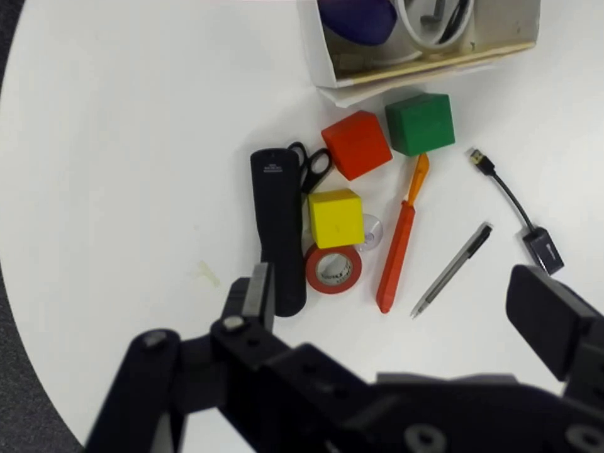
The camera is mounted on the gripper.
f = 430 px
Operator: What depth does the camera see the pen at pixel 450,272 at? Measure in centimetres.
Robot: 53.1cm
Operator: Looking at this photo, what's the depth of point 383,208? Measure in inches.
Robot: 19.5in
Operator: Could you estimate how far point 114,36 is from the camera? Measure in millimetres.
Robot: 402mm
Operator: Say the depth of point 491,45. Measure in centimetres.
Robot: 41.7cm
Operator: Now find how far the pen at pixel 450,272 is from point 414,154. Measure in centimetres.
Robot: 18.2cm
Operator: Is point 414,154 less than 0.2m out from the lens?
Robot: no
